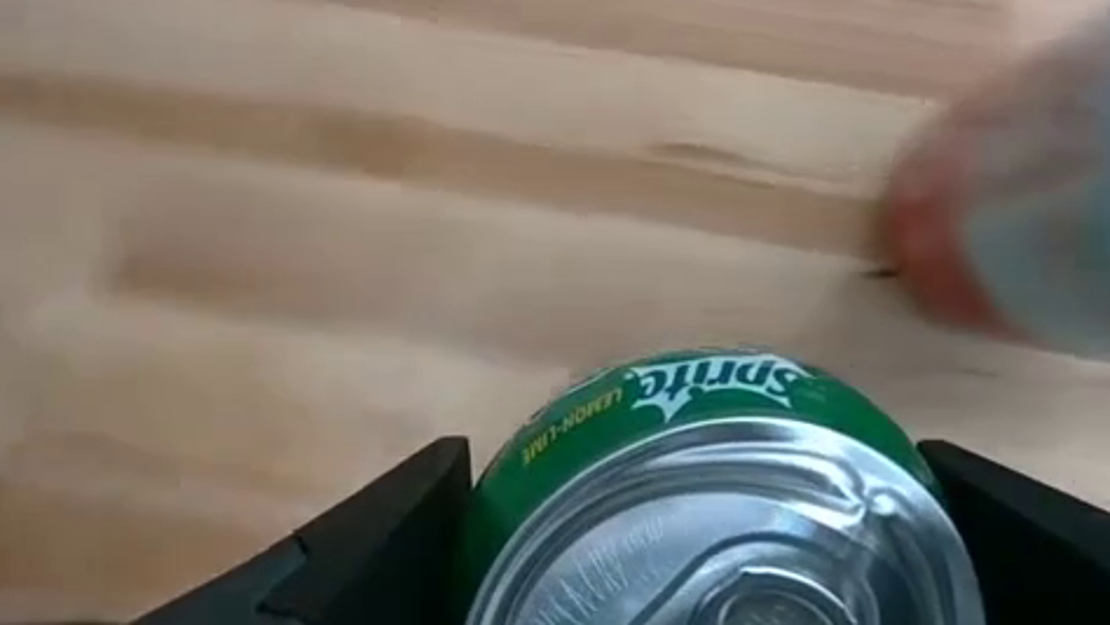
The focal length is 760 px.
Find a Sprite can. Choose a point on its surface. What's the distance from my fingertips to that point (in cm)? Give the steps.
Where the fingertips would meet: pixel (714, 468), depth: about 10.9 cm
Sprite can: pixel (722, 588), depth: about 7.7 cm
Forward = object depth - fingertip depth = 7.7 - 10.9 = -3.2 cm
Right of the fingertips: about -0.2 cm
Down from the fingertips: about 0.7 cm
Total distance = sqrt(forward^2 + right^2 + down^2) = sqrt((-3.2)^2 + (-0.2)^2 + 0.7^2) = 3.3 cm
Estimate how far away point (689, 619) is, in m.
0.08
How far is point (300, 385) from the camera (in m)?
0.21
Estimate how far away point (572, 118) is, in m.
0.21
